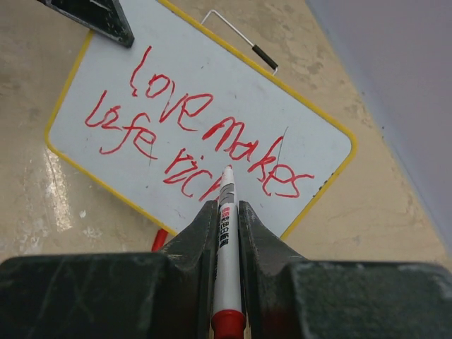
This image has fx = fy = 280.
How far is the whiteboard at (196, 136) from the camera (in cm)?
28.7
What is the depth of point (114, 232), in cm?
39.8
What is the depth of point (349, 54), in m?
0.654
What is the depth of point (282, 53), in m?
0.612
